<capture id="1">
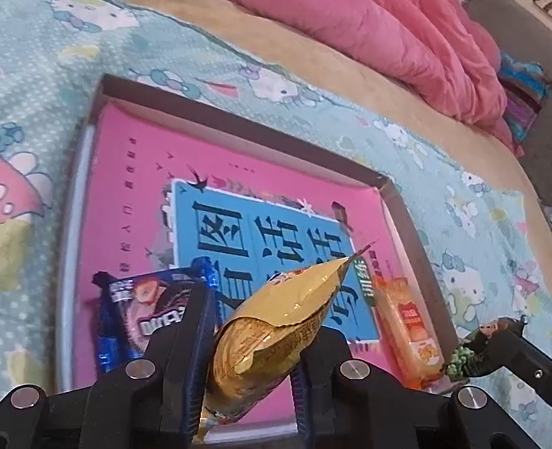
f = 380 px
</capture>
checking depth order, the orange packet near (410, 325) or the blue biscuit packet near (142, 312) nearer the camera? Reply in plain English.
In this photo, of the orange packet near (410, 325) and the blue biscuit packet near (142, 312), the one closer to the camera is the blue biscuit packet.
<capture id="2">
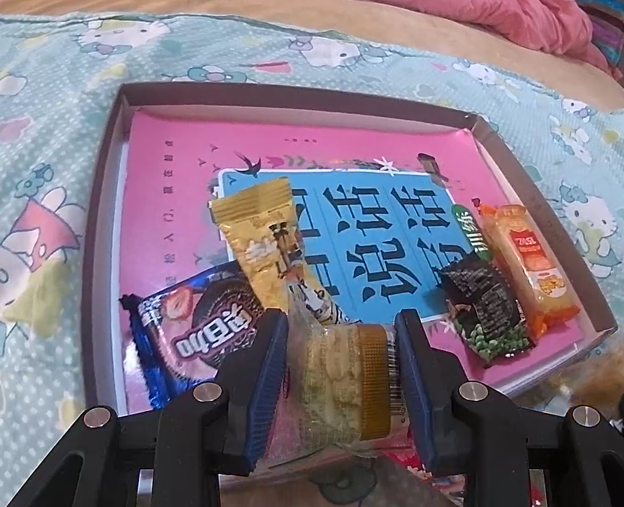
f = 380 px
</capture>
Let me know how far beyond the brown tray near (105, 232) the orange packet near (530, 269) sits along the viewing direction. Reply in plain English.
Along the optical axis, the orange packet near (530, 269) lies beyond the brown tray near (105, 232) by 4.5 centimetres.
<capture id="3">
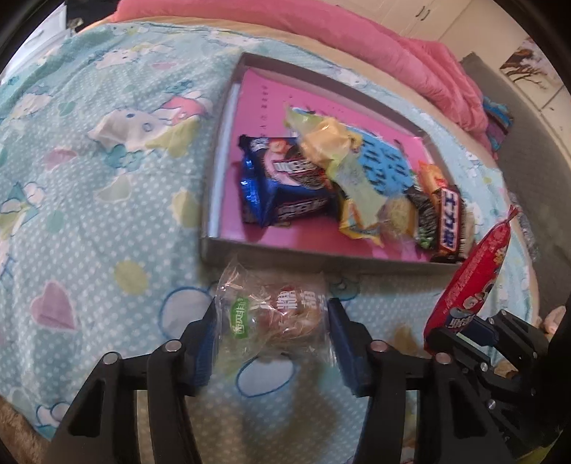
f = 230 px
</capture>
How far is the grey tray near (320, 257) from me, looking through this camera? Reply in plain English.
Seen from the camera, the grey tray near (320, 257) lies at a depth of 11.9 centimetres.
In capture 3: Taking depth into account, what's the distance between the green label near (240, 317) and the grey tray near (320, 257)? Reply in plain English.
A string stretched from the green label near (240, 317) to the grey tray near (320, 257) would measure 5.2 centimetres.
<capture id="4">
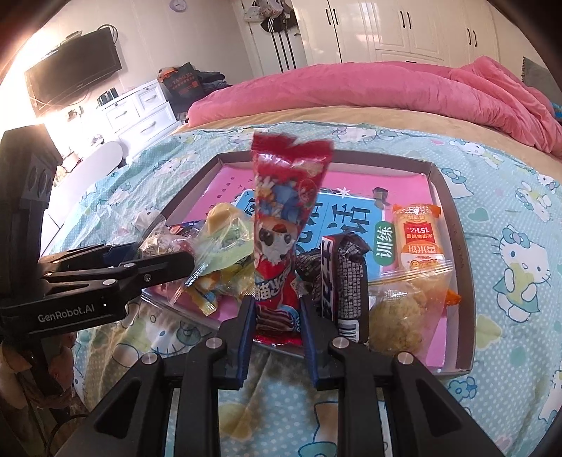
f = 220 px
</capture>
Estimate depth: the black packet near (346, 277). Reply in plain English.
The z-distance from the camera to the black packet near (346, 277) is 10.3 centimetres.
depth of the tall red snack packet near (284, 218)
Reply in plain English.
Measured from the camera, the tall red snack packet near (284, 218) is 9.4 centimetres away.
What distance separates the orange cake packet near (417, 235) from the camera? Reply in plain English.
The z-distance from the camera to the orange cake packet near (417, 235) is 14.5 centimetres.
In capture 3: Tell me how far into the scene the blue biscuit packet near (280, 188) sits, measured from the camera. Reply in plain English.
Measured from the camera, the blue biscuit packet near (280, 188) is 12.6 centimetres away.
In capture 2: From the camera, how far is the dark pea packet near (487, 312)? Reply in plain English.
The range from the camera to the dark pea packet near (487, 312) is 18.7 centimetres.
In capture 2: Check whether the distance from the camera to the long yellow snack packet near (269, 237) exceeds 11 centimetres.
yes
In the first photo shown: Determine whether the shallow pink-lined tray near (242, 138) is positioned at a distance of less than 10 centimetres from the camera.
no
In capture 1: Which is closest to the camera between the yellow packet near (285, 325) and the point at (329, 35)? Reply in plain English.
Looking at the yellow packet near (285, 325) and the point at (329, 35), what sits nearer the lens is the yellow packet near (285, 325).
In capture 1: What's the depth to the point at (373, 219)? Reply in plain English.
The depth of the point at (373, 219) is 37.9 centimetres.
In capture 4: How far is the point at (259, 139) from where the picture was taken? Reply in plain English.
The camera is separated from the point at (259, 139) by 9.1 centimetres.
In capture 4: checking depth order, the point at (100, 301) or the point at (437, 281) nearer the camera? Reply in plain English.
Looking at the point at (100, 301) and the point at (437, 281), what sits nearer the lens is the point at (100, 301).
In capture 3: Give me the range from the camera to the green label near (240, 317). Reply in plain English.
The picture puts the green label near (240, 317) at a depth of 9.8 centimetres.
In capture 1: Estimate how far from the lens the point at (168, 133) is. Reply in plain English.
From where the picture was taken, the point at (168, 133) is about 27.5 centimetres away.
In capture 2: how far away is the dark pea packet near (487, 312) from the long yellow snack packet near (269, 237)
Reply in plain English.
distance from the long yellow snack packet near (269, 237) to the dark pea packet near (487, 312) is roughly 12.5 centimetres
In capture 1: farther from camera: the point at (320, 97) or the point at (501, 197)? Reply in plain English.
As for the point at (320, 97) and the point at (501, 197), the farther away is the point at (501, 197).
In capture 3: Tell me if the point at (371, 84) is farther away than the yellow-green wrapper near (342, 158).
yes
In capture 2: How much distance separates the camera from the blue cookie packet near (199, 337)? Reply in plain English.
Along the camera's viewing axis, the blue cookie packet near (199, 337) is 14.0 centimetres out.
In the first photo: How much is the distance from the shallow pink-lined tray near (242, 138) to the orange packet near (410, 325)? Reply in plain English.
A string stretched from the shallow pink-lined tray near (242, 138) to the orange packet near (410, 325) would measure 20.3 centimetres.
